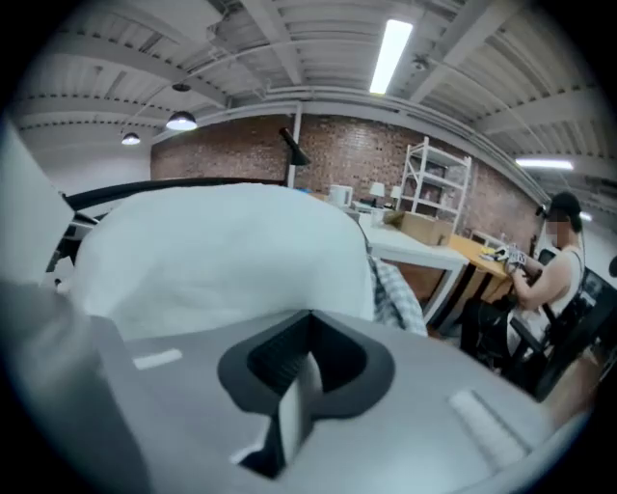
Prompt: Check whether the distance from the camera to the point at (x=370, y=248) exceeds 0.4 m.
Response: yes

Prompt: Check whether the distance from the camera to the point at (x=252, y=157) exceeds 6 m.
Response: no

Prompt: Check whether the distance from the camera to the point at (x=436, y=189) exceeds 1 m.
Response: yes

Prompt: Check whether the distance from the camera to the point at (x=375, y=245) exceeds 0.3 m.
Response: yes

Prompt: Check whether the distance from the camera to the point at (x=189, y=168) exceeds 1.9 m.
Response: yes

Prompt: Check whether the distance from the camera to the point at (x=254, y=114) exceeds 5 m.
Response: no

